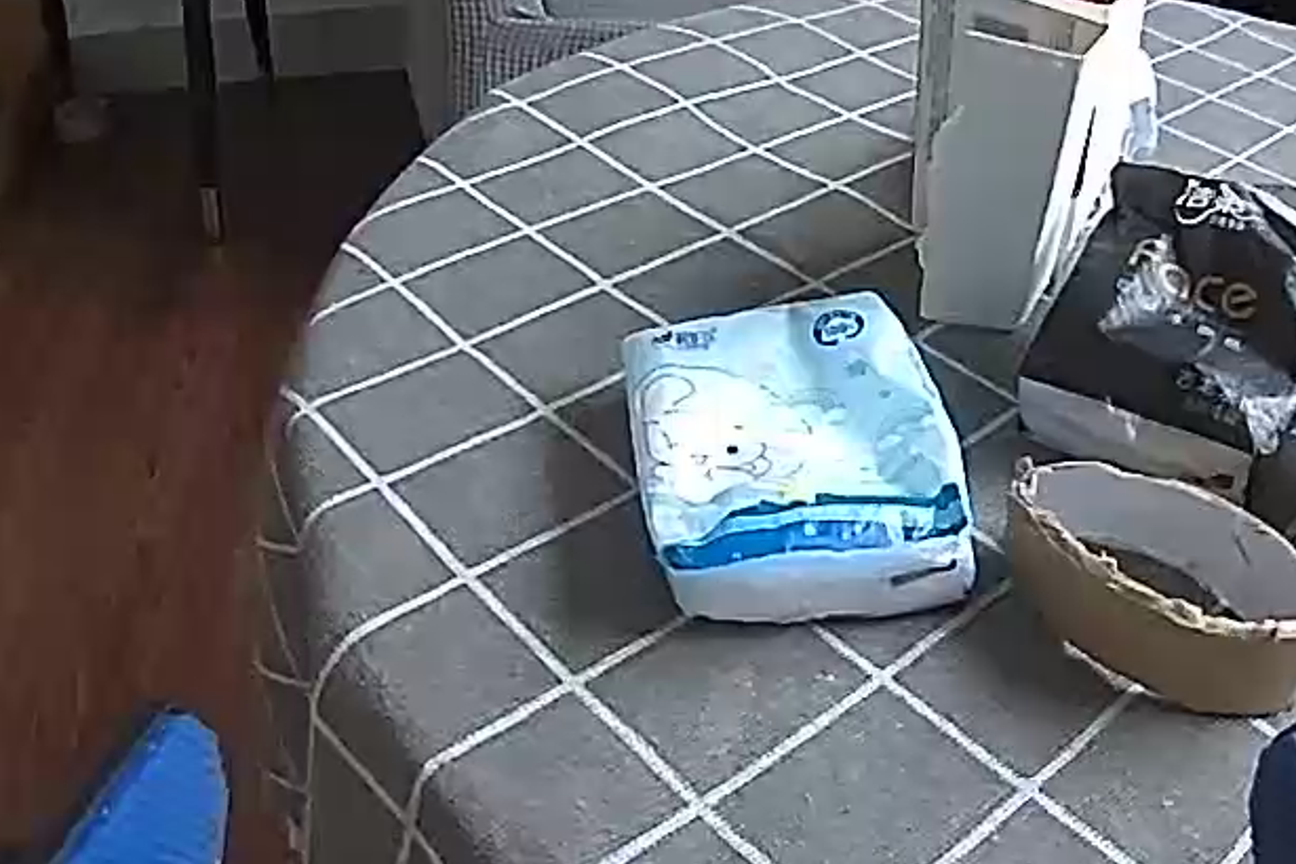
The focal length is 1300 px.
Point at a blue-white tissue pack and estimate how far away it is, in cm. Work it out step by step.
Location: (793, 430)
Opposite edges: (640, 493), (960, 439)
Span in pixels = sqrt((960 - 640)^2 + (493 - 439)^2) = 325 px
Actual span: about 5.9 cm
Depth = focal length * actual span / span in pixels = 1300 * 5.9 / 325 = 23.6 cm
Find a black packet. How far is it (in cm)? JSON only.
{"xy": [1179, 310], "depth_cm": 26.1}
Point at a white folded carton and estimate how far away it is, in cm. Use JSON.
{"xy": [1010, 173], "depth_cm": 27.3}
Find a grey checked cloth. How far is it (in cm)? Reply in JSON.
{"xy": [947, 858], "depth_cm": 18.2}
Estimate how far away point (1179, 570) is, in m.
0.233
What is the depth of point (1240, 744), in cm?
19.9
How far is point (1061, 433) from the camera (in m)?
0.258
